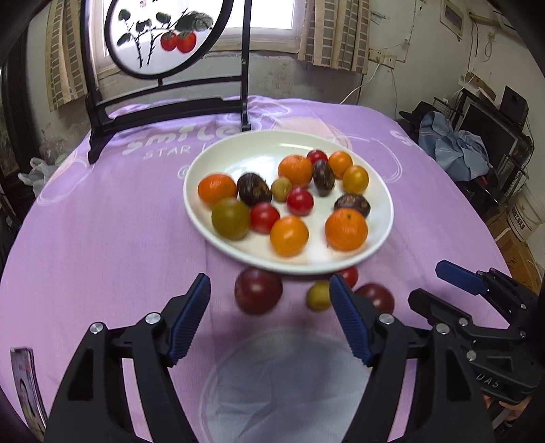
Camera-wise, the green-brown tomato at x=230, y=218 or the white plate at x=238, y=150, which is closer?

The green-brown tomato

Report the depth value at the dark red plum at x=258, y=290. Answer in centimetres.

15.0 centimetres

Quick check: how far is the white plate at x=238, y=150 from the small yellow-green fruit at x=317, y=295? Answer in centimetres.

23.4 centimetres

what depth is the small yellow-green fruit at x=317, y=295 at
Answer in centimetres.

16.4 centimetres

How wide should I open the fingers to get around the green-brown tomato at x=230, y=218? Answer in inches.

1.4 inches

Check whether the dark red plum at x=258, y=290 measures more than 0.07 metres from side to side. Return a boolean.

False

